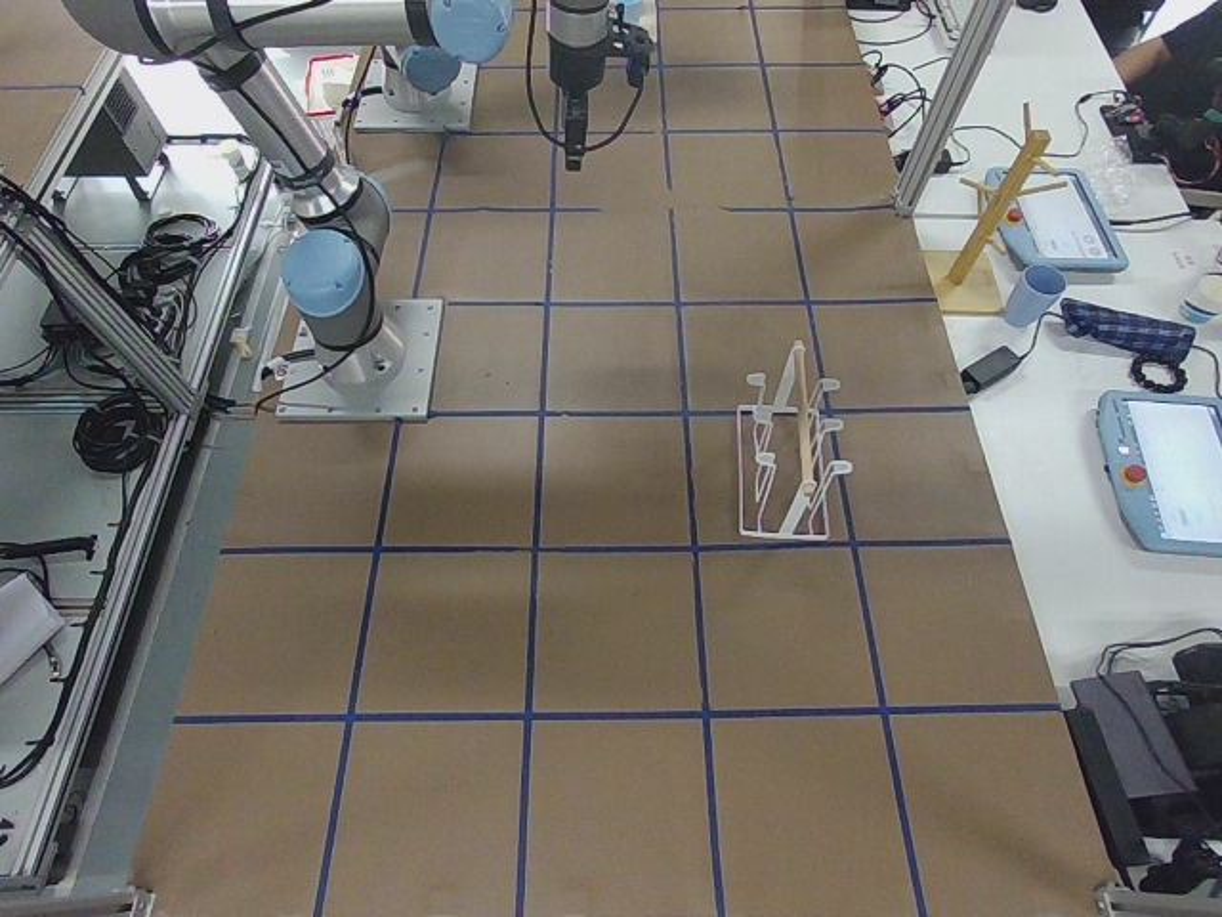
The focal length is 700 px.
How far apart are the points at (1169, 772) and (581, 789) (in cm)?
74.0
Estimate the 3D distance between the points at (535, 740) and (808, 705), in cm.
36.8
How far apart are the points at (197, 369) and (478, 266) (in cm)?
117.3
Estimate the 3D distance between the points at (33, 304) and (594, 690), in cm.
222.2
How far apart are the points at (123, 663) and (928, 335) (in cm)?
200.0
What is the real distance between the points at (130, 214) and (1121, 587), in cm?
285.2
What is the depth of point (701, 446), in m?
1.149
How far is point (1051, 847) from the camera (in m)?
0.862
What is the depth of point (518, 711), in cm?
94.8
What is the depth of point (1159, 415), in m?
1.223
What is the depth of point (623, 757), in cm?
91.8
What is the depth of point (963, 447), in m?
1.141
